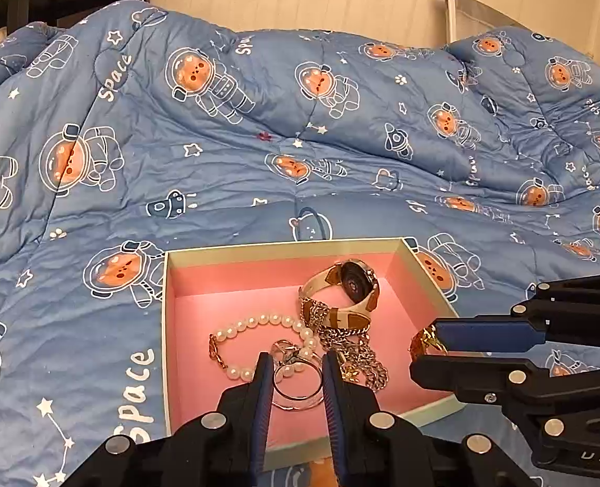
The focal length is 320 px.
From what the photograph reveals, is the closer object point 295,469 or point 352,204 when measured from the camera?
point 295,469

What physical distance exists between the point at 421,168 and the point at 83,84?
505 millimetres

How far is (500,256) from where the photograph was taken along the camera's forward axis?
1.059 feet

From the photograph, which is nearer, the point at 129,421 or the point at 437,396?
the point at 129,421

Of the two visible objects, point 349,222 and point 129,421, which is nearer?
point 129,421

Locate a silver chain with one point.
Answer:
(363,360)

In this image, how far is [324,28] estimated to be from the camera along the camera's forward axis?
3.446 ft

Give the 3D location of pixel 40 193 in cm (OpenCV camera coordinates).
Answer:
(-27.9, -6.4, 25.8)

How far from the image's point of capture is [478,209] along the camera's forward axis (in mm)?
432

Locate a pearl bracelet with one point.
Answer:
[249, 325]

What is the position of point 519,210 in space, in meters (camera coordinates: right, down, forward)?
(0.380, -0.068, 0.460)

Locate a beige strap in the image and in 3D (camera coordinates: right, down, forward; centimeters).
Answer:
(335,318), at (2.5, 5.3, 22.2)

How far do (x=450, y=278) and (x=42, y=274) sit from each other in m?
0.399

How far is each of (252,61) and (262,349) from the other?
0.408 m

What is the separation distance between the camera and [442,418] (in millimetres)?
183

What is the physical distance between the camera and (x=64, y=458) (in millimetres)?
119

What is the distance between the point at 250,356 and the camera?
209 mm

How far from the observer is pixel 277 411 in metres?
0.180

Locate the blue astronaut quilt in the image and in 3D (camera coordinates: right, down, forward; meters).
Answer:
(249, 147), at (-0.070, -0.135, 0.430)

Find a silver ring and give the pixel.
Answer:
(299,402)

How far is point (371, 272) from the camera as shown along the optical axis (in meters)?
0.240

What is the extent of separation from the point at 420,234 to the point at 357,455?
296 mm
